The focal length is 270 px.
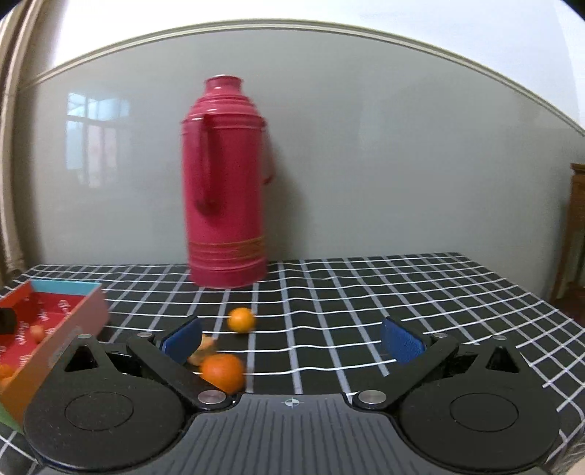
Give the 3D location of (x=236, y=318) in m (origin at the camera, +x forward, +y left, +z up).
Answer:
(0.313, 0.067, -0.077)

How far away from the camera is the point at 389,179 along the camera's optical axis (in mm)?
568

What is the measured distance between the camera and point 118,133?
1.558ft

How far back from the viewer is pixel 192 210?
41.0 cm

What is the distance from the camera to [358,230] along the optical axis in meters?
0.592

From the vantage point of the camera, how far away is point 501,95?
1.729 ft

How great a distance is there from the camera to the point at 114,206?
517mm

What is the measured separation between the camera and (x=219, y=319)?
35.1 cm

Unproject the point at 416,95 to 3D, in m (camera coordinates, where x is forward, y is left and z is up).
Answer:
(0.518, -0.291, 0.372)

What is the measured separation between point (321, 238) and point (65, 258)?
0.657 metres

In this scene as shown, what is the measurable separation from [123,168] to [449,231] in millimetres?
799

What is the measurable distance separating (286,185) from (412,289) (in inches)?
12.59

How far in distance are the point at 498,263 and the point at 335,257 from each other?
543 millimetres

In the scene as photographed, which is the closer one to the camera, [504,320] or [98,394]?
[98,394]

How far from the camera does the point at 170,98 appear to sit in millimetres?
471

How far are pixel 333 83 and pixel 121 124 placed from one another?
476 mm

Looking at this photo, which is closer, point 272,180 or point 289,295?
point 289,295

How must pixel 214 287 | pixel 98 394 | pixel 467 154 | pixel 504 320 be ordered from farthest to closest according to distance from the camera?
pixel 467 154 → pixel 214 287 → pixel 504 320 → pixel 98 394

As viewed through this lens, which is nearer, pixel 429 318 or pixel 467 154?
pixel 429 318

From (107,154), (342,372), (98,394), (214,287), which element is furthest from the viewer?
(107,154)

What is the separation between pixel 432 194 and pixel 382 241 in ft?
0.572

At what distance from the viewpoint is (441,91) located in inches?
20.39

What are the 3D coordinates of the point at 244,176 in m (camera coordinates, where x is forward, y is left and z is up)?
(0.407, 0.076, 0.119)
